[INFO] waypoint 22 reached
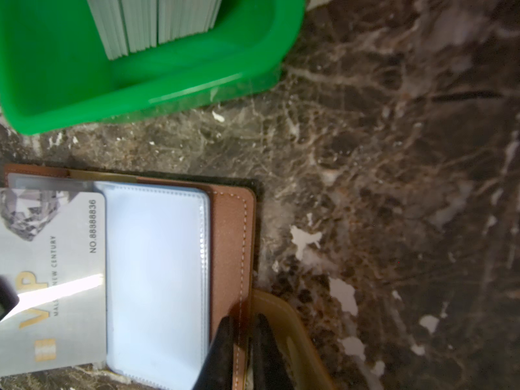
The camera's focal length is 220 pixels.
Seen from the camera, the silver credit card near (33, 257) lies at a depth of 9.2 cm.
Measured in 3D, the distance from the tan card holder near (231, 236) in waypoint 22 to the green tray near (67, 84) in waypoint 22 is 8.4 cm.
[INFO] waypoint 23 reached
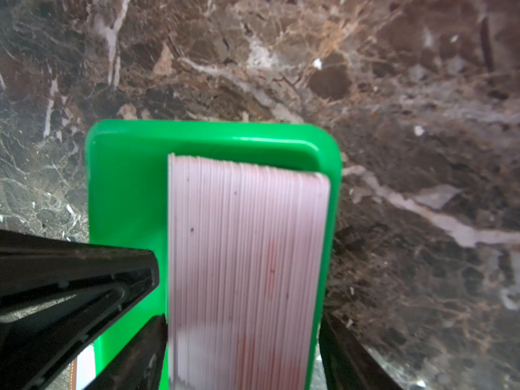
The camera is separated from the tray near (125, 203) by 9.2 cm.
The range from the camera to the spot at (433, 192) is 9.0 cm.
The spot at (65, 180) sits 14.4 cm from the camera.
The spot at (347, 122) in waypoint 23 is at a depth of 9.5 cm.
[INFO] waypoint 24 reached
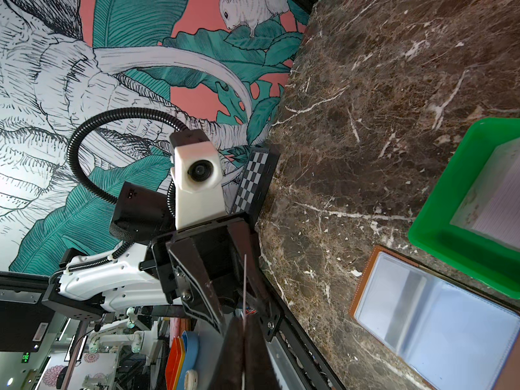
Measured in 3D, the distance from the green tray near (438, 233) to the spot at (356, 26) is 44.2 cm.
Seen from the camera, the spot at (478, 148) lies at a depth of 24.2 cm.
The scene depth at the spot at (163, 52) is 58.5 cm.
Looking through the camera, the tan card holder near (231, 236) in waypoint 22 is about 9.1 cm away.
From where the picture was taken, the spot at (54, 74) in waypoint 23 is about 13.7 cm away.
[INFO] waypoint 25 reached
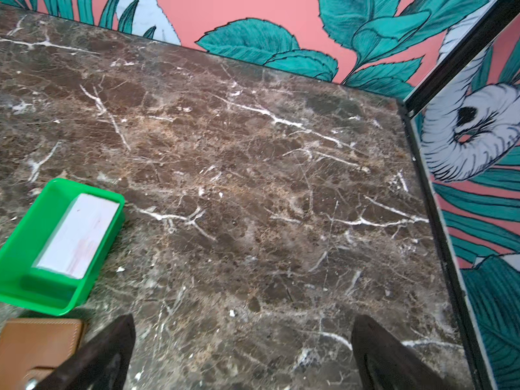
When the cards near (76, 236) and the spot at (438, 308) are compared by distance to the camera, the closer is the cards near (76, 236).
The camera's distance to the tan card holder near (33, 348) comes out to 19.7 cm.
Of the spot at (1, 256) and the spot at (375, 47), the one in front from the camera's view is the spot at (1, 256).
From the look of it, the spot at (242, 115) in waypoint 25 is 42.1 cm from the camera.
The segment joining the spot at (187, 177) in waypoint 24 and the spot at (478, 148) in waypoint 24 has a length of 28.8 cm.
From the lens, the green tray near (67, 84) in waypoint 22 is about 7.9 cm away.
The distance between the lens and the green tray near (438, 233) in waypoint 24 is 26.4 cm.
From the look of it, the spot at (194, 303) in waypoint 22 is 9.5 cm from the camera.
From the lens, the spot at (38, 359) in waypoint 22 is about 9.8 cm away.
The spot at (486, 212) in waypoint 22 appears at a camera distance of 7.4 cm.
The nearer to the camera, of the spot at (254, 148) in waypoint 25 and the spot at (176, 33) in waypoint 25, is the spot at (254, 148) in waypoint 25.
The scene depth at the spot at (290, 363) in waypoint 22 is 8.8 cm.
